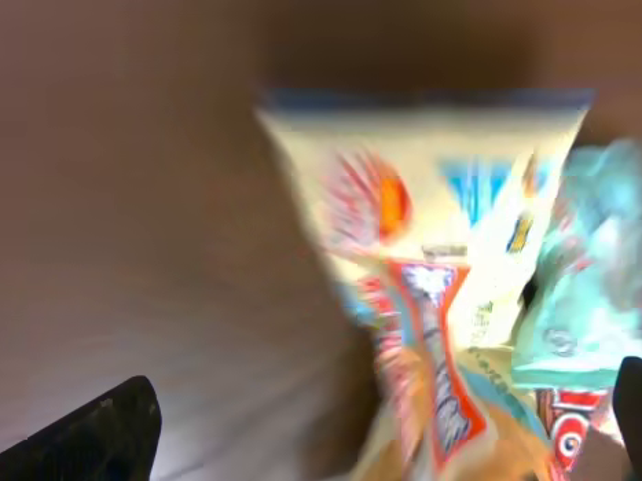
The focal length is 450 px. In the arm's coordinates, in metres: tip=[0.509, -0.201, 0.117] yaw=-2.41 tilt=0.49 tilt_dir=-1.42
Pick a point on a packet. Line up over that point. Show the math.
Packet: at (424, 177)
Going straight down, the gripper lands at: (300, 310)
Gap right in the picture ~ 0.045 m
Gap up in the picture ~ 0.060 m
Picture right, in the arm's axes = (cos(yaw), sin(yaw)) = (cos(-2.41), sin(-2.41)) = (-0.744, -0.668)
Picture up, in the arm's axes = (-sin(yaw), cos(yaw)) = (0.668, -0.744)
Move = gap right * picture right + gap up * picture up = 0.045 * (-0.744, -0.668) + 0.060 * (0.668, -0.744) = (0.007, -0.075) m
Goal = tip + move = (0.509, -0.201) + (0.007, -0.075) = (0.516, -0.276) m
Length of the move = sqrt(0.007**2 + (-0.075)**2) = 0.075 m
Lined up before moving (within 0.02 m)? 0.075 >= 0.02, so no
